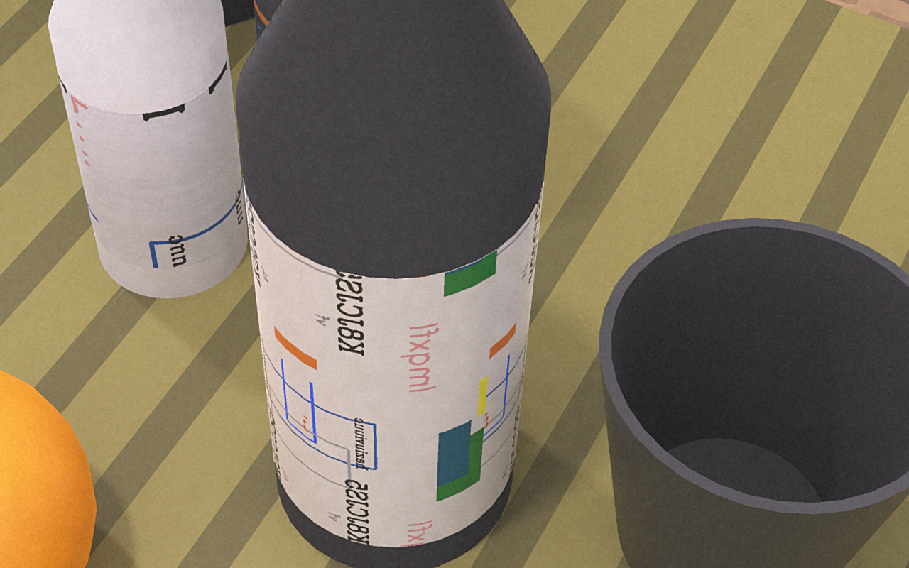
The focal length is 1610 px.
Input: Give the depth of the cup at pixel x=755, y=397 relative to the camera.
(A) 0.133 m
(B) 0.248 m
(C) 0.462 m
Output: (C) 0.462 m
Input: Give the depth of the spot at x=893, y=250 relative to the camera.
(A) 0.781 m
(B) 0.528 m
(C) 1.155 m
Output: (B) 0.528 m
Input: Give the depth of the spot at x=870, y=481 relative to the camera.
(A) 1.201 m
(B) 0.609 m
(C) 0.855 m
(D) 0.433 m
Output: (D) 0.433 m
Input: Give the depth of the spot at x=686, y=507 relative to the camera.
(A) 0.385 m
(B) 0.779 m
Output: (A) 0.385 m
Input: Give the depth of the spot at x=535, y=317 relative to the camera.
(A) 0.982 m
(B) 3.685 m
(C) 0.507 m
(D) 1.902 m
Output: (C) 0.507 m
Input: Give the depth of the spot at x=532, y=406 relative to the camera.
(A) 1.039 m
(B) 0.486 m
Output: (B) 0.486 m
